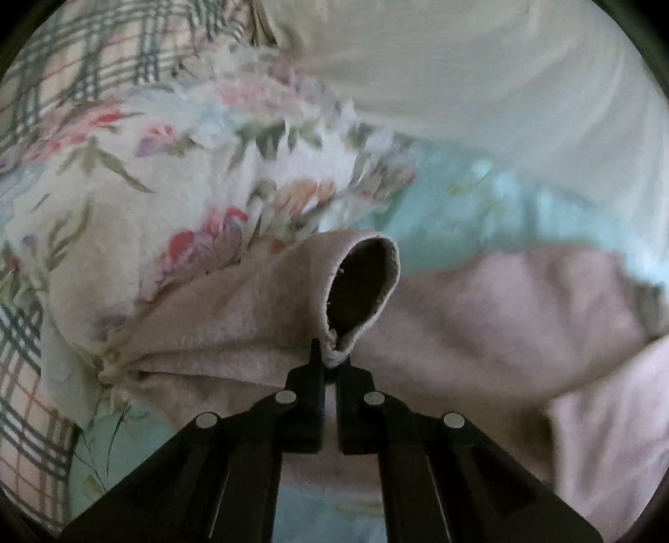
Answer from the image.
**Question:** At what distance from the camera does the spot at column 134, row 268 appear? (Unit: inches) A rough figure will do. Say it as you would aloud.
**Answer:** Six inches.

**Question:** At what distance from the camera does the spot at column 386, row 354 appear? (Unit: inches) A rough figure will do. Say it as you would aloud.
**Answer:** Six inches.

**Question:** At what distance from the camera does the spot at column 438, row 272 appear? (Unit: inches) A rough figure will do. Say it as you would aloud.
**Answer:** Seven inches.

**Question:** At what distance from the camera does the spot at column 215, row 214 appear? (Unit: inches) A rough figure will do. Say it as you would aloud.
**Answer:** Seven inches.

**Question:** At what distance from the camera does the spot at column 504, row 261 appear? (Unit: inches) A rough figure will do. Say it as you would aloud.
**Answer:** Seven inches.

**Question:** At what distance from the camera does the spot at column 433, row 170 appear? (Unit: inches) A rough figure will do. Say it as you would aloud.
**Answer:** Ten inches.

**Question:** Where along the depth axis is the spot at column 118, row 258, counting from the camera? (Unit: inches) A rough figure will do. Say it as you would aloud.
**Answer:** Five inches.

